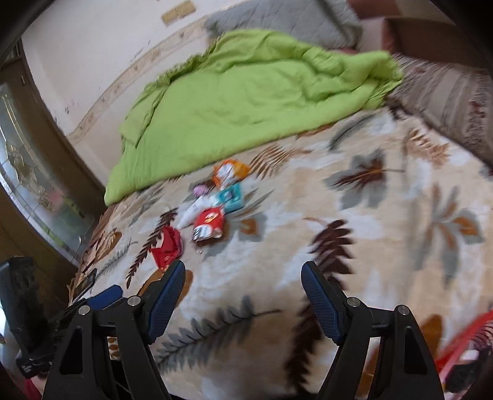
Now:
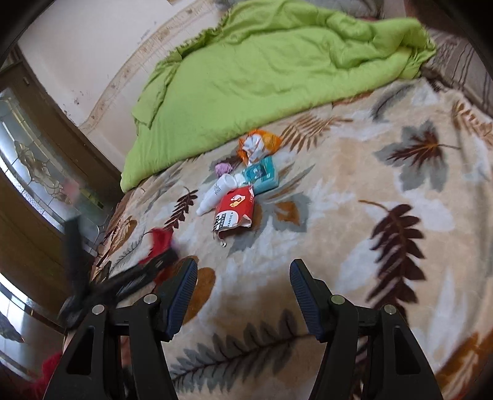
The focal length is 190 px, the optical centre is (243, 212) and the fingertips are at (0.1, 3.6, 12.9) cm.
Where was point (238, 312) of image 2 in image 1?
[210, 301]
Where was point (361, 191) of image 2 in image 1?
[307, 211]
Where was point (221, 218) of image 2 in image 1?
[198, 230]
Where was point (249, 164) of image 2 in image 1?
[221, 188]
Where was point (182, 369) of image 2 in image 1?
[166, 352]
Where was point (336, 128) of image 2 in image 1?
[294, 159]
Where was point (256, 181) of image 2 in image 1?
[227, 202]
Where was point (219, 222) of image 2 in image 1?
[196, 233]
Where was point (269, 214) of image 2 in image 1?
[235, 229]
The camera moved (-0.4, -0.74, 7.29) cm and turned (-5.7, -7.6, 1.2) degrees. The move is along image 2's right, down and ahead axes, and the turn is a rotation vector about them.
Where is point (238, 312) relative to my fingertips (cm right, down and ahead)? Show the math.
Match in image 1: (210, 301)
Lens distortion: noticeable, but triangulation still works here
Corrected for the turn = (210, 301) rotated by (5.7, 7.6, -1.2) degrees = (238, 278)
Parallax in y = 278 - 312 = -34 px
Pixels from centre = 278 - 212 = 66 px
Depth = (focal length · move down - pixels from centre · move ahead) / parallax = (190 · (-0.74) - 66 · 7.29) / (-34) = (-140.6 - 481.14) / (-34) = -621.74 / (-34) = 18.3 cm
Right of the camera ≈ -0.5 cm
Down from the camera ≈ 10.7 cm
Offset = (right, down, depth) - fingertips = (-0.5, 10.7, 18.3) - (0.1, 3.6, 12.9) = (-0.6, 7.1, 5.4) cm
Between the fingers? no
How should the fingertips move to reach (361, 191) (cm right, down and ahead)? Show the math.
Match in image 1: (307, 211)
Lens distortion: too large to triangulate
Depth ≈ 18.7 cm
Right of the camera ≈ 13.7 cm
Down from the camera ≈ -2.4 cm
Offset = (right, down, depth) - fingertips = (13.7, -2.4, 18.7) - (0.1, 3.6, 12.9) = (13.6, -6.0, 5.8) cm
Between the fingers? no
